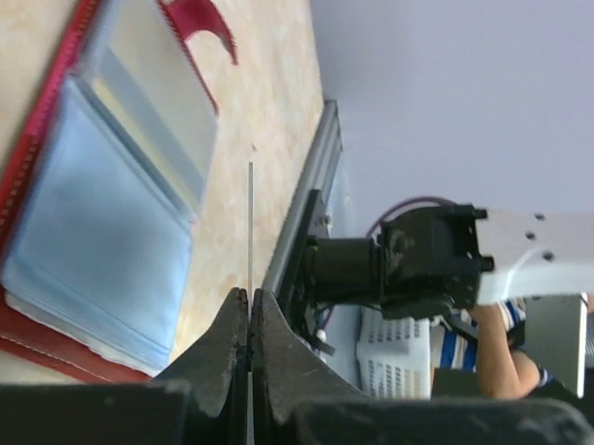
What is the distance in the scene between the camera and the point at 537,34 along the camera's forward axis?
601mm

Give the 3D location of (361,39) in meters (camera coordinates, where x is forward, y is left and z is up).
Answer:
(0.634, -0.081, 0.233)

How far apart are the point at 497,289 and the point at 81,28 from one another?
1.103ft

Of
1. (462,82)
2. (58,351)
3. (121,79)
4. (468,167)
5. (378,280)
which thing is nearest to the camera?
(58,351)

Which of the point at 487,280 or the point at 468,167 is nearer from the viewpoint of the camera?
the point at 487,280

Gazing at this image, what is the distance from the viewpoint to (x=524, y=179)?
2.337 feet

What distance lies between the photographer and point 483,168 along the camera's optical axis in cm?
71.3

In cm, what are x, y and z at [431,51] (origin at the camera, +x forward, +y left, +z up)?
(63.1, -16.6, 21.4)

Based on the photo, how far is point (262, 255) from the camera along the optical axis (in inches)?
13.89

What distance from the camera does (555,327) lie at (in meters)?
1.070

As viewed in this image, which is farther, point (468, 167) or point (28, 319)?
point (468, 167)

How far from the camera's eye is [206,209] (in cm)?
26.0

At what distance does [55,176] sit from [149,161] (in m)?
0.053

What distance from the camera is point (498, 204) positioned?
74.1cm

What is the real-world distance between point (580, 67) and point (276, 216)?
45.6cm

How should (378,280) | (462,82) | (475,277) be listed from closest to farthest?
(475,277), (378,280), (462,82)

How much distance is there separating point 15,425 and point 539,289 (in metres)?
0.409

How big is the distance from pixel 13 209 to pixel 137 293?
0.060 metres

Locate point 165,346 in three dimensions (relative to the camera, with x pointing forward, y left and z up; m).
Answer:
(0.191, 0.054, -0.050)

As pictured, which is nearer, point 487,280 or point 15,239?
point 15,239

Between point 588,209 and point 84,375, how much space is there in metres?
0.748

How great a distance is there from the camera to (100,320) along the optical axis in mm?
152

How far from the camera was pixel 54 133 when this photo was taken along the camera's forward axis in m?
0.135
